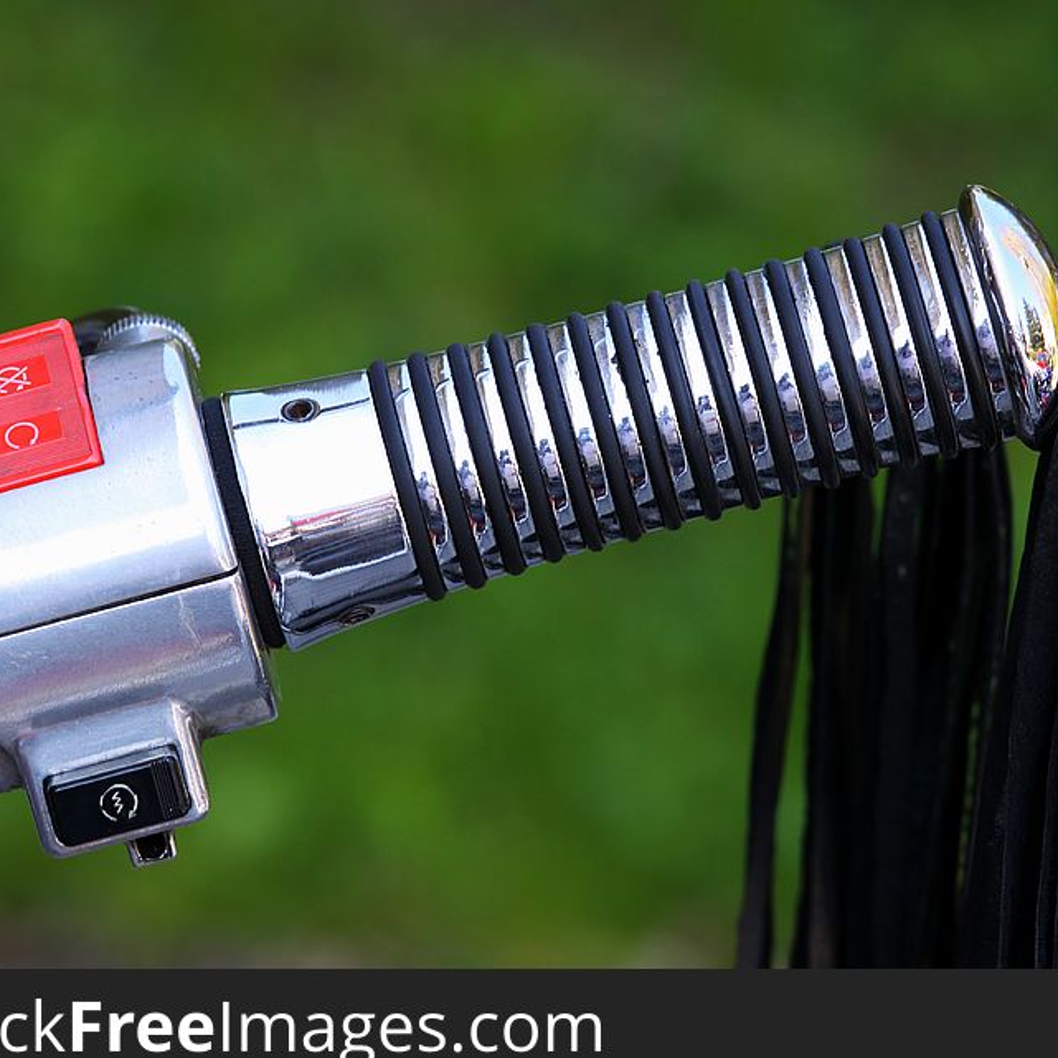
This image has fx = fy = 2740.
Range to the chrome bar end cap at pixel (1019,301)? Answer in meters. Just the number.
0.48

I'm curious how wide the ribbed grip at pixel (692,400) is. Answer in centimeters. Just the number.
4

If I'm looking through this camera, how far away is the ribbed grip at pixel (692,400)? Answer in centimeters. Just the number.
48

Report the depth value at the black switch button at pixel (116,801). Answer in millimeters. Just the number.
482

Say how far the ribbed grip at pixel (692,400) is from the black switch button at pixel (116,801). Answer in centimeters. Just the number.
12

